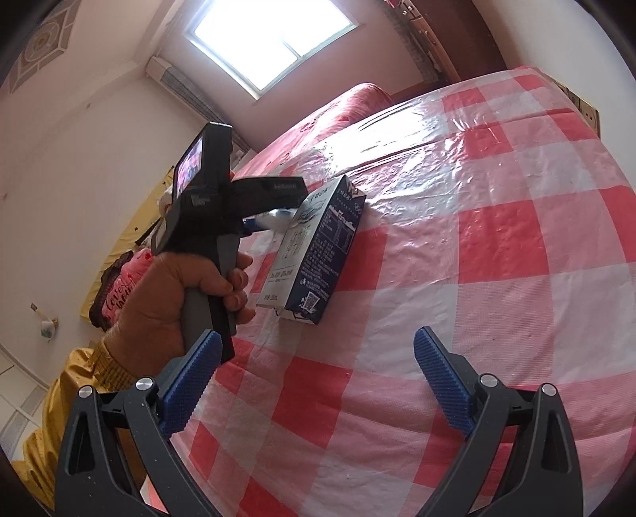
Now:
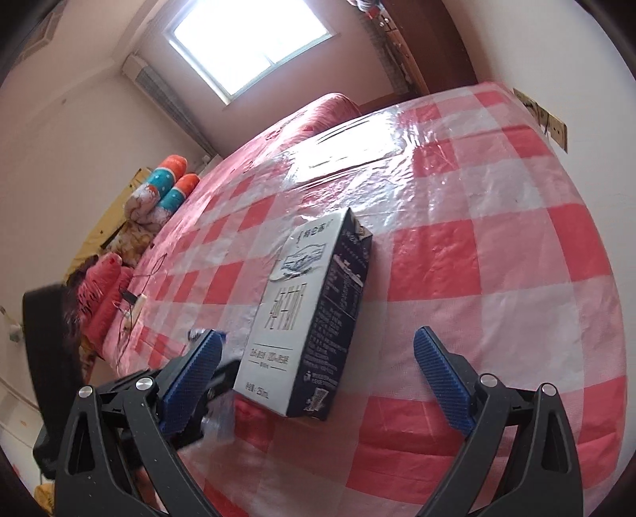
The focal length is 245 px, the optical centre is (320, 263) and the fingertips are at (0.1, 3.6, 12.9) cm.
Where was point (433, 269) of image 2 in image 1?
[501, 250]
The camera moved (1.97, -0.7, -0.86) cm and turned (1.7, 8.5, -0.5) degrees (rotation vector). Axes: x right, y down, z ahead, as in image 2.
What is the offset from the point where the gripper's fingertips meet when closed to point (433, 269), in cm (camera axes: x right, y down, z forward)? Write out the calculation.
Same point in image 1: (501, 250)
Lens distortion: too large to triangulate
Depth by eye ≈ 13.7 cm
Right of the camera ≈ 6.8 cm
Down from the camera ≈ 0.4 cm
From the fingertips = (right, down, depth) - fingertips = (6.8, 0.4, 13.7) - (0.1, 3.6, 12.9) = (6.7, -3.2, 0.8) cm
Between the fingers? no
